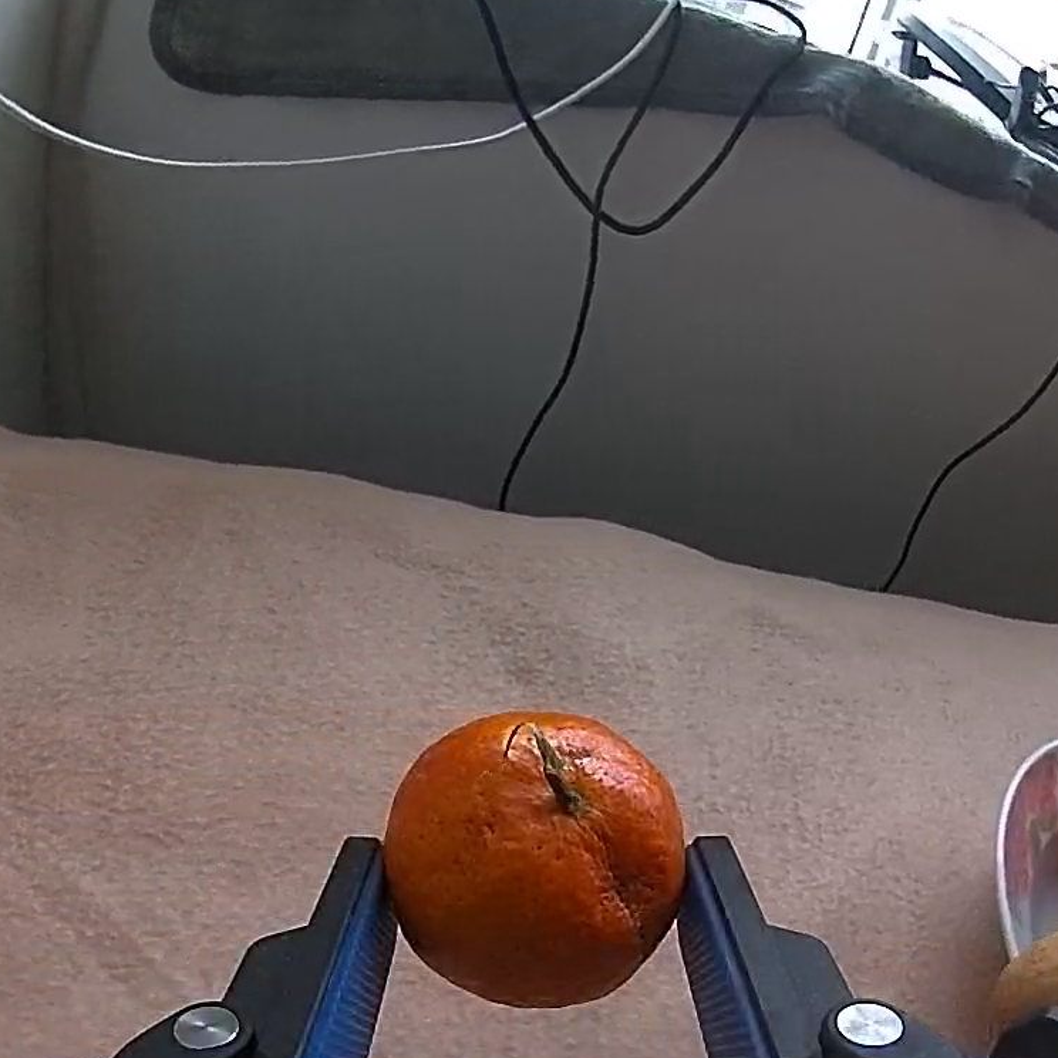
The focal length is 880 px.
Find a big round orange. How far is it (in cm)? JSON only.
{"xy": [535, 835], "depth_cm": 10.2}
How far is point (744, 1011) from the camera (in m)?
0.082
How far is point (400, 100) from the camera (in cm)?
32.9
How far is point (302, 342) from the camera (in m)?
0.401
